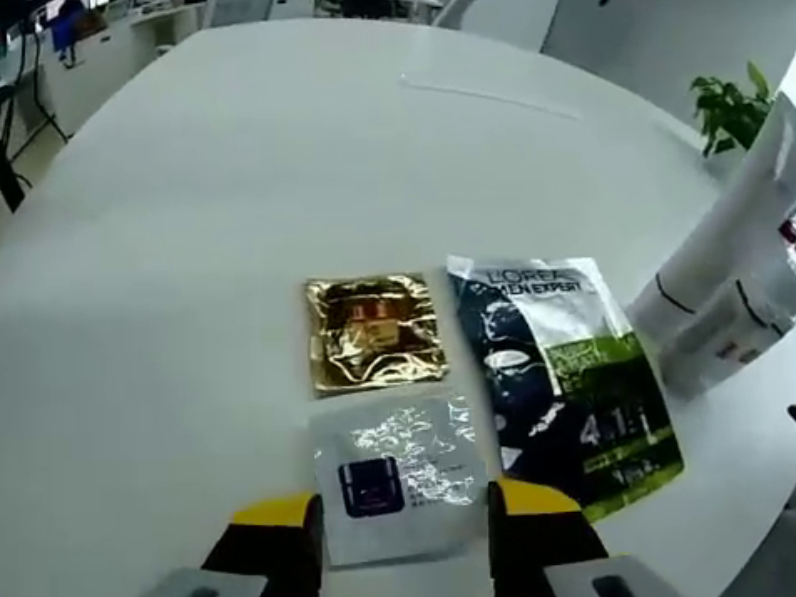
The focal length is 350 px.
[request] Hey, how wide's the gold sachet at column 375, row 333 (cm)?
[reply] About 6.4 cm across.
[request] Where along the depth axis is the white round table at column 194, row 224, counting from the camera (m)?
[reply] 0.195 m, roughly.
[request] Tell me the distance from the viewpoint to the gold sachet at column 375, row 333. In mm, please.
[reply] 172 mm, roughly.
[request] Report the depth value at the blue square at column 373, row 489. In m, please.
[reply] Estimated at 0.134 m.
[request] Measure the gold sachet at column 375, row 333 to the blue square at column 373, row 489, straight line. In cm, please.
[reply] Just about 7.4 cm.
